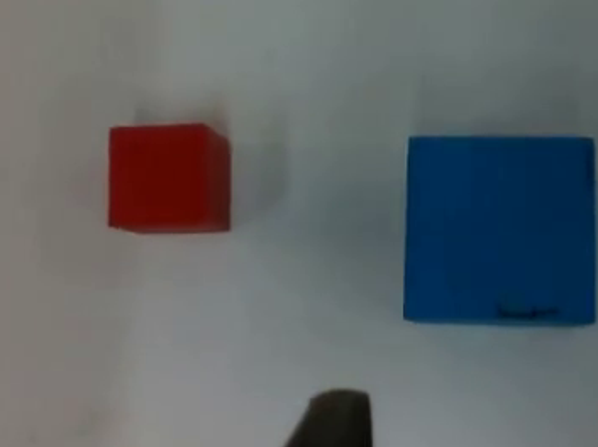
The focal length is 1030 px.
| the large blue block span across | 0.05 m. |
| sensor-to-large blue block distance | 0.27 m. |
